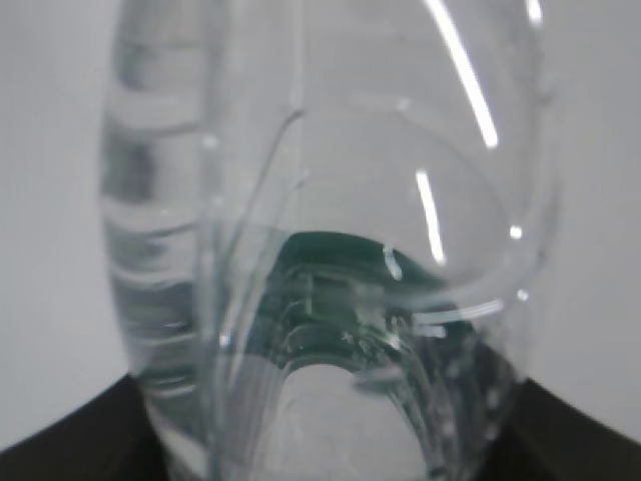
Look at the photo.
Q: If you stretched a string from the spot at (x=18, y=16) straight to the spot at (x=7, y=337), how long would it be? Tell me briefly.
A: approx 126 millimetres
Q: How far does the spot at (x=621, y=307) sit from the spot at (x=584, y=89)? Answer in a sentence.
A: My estimate is 96 millimetres.
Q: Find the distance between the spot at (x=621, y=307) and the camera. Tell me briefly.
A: Somewhere near 211 millimetres.
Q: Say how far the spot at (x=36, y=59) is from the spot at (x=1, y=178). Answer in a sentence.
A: It comes to 49 millimetres.
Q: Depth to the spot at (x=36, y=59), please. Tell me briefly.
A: 195 millimetres or so.
